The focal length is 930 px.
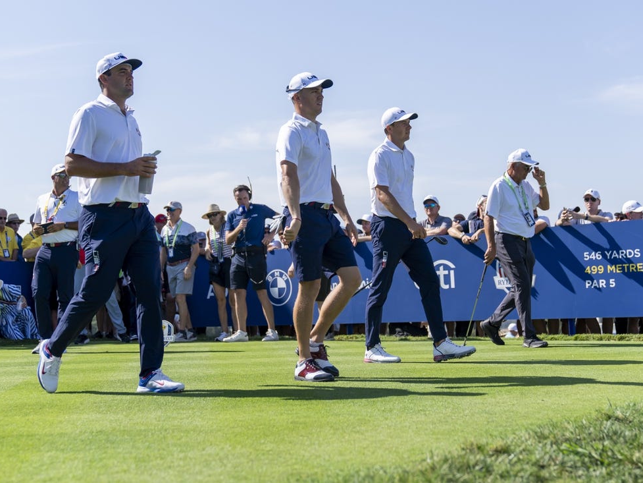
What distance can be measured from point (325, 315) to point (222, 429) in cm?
332

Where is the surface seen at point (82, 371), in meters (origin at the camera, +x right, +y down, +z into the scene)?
(-2.15, 1.17, 8.38)

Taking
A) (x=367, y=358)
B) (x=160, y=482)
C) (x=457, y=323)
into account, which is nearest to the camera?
(x=160, y=482)

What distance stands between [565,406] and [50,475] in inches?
108

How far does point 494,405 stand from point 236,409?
1.42m

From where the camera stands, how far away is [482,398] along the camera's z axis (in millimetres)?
5414

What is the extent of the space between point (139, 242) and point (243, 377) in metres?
1.56

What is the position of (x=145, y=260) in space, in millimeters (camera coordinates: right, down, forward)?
(-1192, 129, 6313)

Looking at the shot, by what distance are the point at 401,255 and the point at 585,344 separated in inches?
139

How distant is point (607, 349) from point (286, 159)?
4530 millimetres

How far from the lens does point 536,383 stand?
20.4 ft

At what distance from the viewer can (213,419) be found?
4.78 metres

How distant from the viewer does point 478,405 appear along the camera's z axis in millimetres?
5067

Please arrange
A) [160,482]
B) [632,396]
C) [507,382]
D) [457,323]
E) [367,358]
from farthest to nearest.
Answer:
[457,323] → [367,358] → [507,382] → [632,396] → [160,482]

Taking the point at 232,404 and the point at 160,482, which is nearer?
the point at 160,482

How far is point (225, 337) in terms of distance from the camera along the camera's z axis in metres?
15.3

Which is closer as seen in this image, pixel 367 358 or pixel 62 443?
pixel 62 443

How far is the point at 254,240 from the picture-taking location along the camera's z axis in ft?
49.8

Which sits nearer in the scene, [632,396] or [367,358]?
[632,396]

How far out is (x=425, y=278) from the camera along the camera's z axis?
8.57 m

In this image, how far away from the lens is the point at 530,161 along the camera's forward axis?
35.0 feet

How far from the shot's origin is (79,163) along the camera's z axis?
606 centimetres

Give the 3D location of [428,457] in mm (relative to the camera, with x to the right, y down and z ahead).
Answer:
(404, 819, 3516)
